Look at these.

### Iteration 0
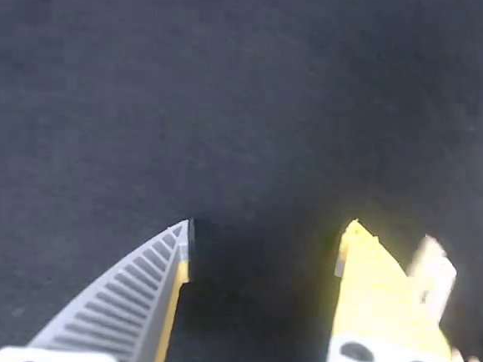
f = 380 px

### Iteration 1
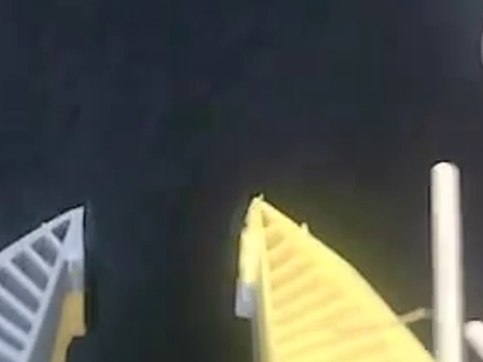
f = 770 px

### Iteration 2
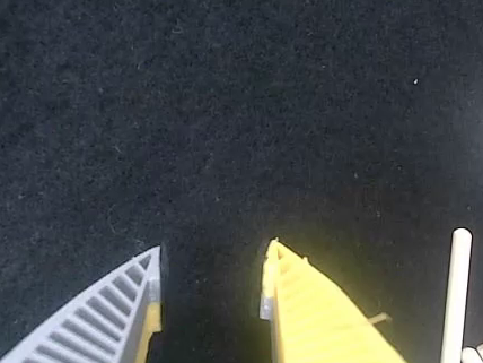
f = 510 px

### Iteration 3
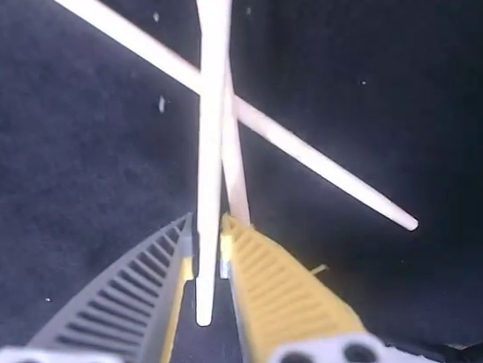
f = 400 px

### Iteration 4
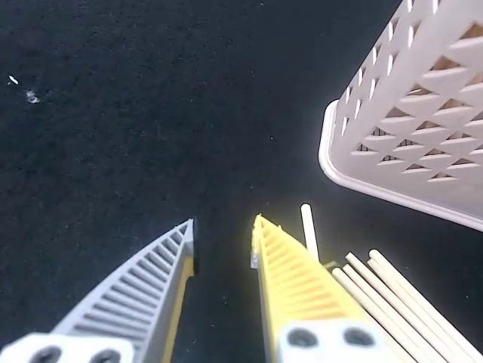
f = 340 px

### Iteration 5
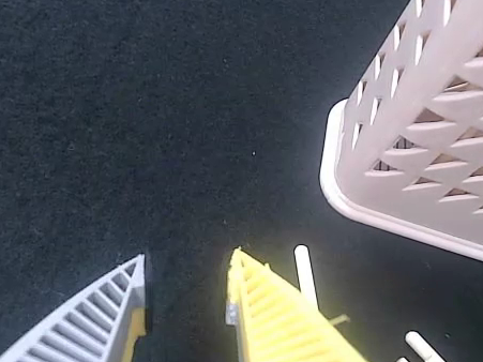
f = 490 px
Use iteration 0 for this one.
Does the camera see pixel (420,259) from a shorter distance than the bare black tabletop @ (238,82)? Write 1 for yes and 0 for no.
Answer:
0
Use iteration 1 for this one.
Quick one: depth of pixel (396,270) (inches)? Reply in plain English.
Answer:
From where the picture was taken, pixel (396,270) is about 7.2 in away.
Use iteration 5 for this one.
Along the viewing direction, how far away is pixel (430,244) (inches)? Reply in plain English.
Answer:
Relative to the camera, pixel (430,244) sits at a depth of 8.7 in.
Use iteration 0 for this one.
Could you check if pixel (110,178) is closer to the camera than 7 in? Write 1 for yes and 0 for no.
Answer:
1
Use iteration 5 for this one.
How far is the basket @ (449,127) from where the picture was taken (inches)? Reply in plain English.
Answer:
The estimated depth of the basket @ (449,127) from the camera is 6.8 in.
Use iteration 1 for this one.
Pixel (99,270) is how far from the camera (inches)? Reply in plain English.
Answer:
From the lens, pixel (99,270) is about 6.7 in away.
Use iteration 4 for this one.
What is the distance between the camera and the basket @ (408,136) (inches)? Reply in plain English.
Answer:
The distance from the camera to the basket @ (408,136) comes out to 6.8 in.
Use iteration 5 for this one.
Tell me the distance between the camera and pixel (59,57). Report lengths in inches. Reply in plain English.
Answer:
The distance between the lens and pixel (59,57) is 9.0 in.
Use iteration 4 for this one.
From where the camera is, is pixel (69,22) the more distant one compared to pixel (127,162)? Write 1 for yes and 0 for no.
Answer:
1
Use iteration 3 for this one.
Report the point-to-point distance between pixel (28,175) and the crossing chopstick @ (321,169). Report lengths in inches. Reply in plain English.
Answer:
The direct distance between pixel (28,175) and the crossing chopstick @ (321,169) works out to 3.8 in.
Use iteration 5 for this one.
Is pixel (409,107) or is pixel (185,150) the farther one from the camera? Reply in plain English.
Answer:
When pixel (409,107) and pixel (185,150) are compared by camera distance, the farther is pixel (185,150).
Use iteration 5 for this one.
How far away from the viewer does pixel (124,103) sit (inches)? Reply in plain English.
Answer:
Measured from the camera, pixel (124,103) is 8.8 in away.
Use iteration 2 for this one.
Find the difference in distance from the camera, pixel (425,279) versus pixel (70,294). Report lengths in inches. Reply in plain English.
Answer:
Relative to pixel (70,294), pixel (425,279) is further back by 0.9 in.
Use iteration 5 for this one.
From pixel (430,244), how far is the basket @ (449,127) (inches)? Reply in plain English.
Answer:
distance from pixel (430,244) to the basket @ (449,127) is roughly 2.7 in
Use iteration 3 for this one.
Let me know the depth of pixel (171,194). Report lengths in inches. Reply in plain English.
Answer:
The distance from the camera to pixel (171,194) is 5.4 in.
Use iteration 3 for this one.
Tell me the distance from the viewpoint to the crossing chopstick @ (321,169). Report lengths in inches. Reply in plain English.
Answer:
Relative to the camera, the crossing chopstick @ (321,169) sits at a depth of 5.3 in.
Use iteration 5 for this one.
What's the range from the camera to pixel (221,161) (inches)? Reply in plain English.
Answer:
Pixel (221,161) is at a depth of 8.6 in.
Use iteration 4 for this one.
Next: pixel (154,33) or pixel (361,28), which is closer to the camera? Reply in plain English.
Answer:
From the camera's viewpoint, the closer of pixel (154,33) and pixel (361,28) is pixel (154,33).
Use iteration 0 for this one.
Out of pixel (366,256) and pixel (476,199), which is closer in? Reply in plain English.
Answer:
Between pixel (366,256) and pixel (476,199), the one closer to the camera is pixel (366,256).
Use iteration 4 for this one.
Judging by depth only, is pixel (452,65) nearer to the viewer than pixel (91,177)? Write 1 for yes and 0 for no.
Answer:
1
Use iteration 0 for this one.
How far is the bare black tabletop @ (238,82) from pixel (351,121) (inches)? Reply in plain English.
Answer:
The distance of the bare black tabletop @ (238,82) from pixel (351,121) is about 1.6 in.
